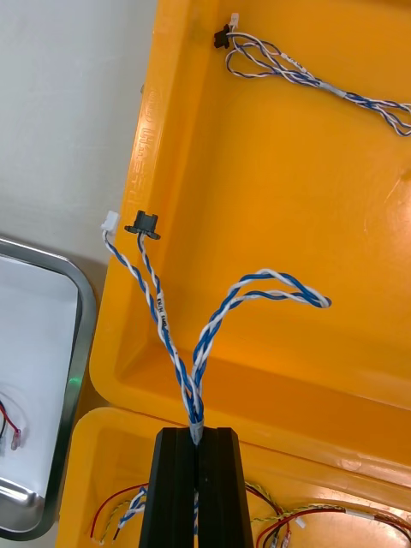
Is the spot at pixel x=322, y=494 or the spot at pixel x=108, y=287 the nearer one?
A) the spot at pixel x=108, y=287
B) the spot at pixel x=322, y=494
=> A
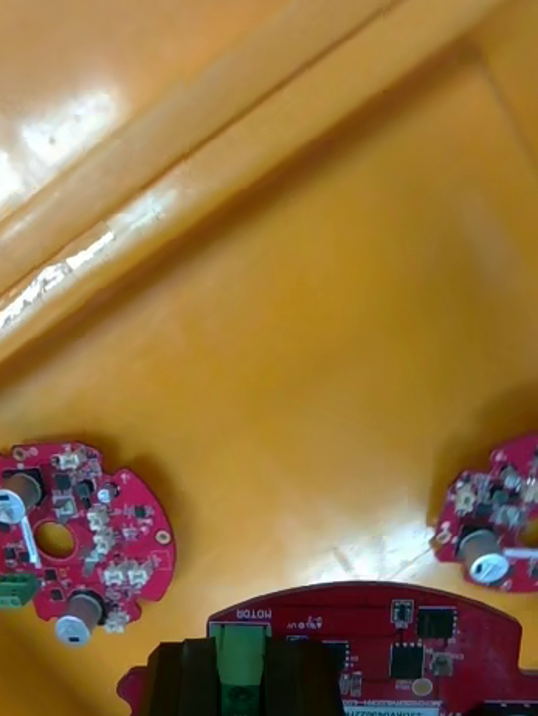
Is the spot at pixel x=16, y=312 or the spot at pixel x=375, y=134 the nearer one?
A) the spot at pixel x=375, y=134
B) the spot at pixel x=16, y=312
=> B
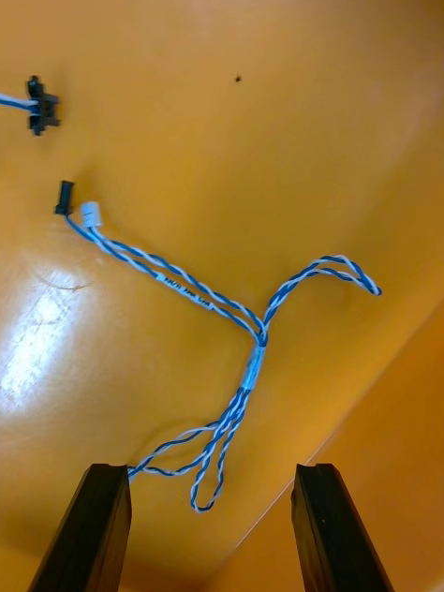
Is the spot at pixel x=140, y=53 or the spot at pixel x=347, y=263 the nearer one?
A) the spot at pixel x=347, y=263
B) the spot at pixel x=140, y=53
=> B
